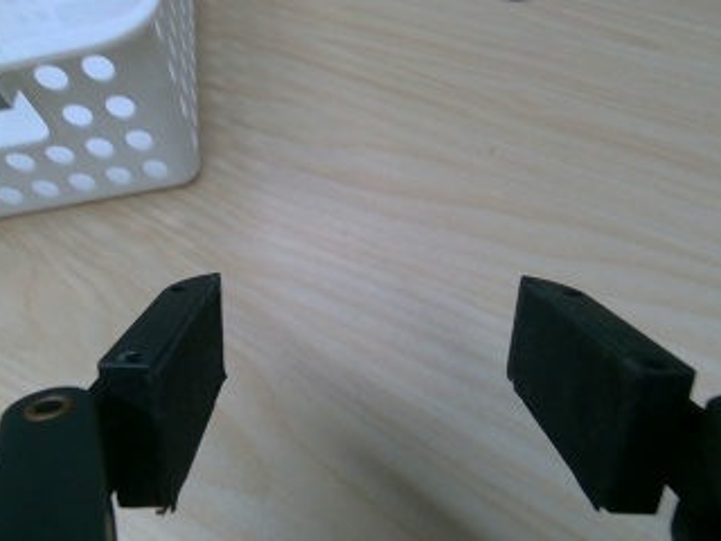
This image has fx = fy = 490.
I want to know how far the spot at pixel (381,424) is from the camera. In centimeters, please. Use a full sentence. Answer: Looking through the camera, the spot at pixel (381,424) is about 14.5cm away.
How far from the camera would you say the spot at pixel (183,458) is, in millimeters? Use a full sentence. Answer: In this image, the depth of the spot at pixel (183,458) is roughly 75mm.
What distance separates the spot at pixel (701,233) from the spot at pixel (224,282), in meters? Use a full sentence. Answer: The estimated distance from the spot at pixel (224,282) to the spot at pixel (701,233) is 0.167m.
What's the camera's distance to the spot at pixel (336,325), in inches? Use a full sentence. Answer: In camera coordinates, the spot at pixel (336,325) has a depth of 6.3in.
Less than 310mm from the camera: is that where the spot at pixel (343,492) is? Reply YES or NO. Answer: YES
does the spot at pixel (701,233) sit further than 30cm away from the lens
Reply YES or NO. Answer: NO
